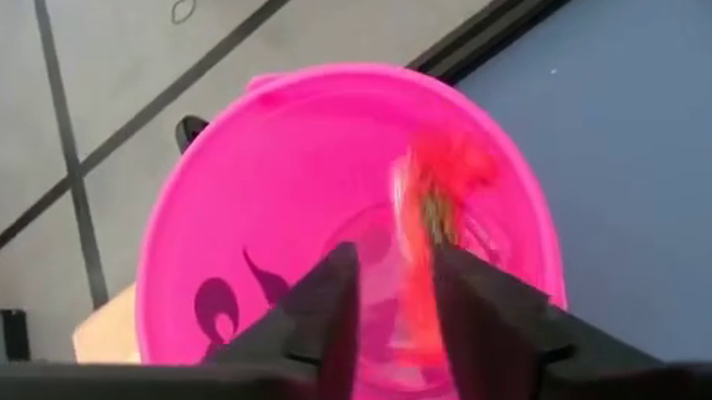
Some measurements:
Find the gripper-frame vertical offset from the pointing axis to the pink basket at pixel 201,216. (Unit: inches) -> 0.9 inches down
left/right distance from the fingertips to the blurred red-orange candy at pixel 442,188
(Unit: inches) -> 0.9 inches to the right
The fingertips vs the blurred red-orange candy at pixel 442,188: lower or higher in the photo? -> lower
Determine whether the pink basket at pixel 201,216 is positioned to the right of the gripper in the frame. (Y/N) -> N
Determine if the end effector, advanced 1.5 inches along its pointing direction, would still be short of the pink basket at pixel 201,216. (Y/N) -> Y
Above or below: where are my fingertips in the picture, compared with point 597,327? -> above
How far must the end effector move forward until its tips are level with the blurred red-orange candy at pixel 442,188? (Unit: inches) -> about 2.6 inches
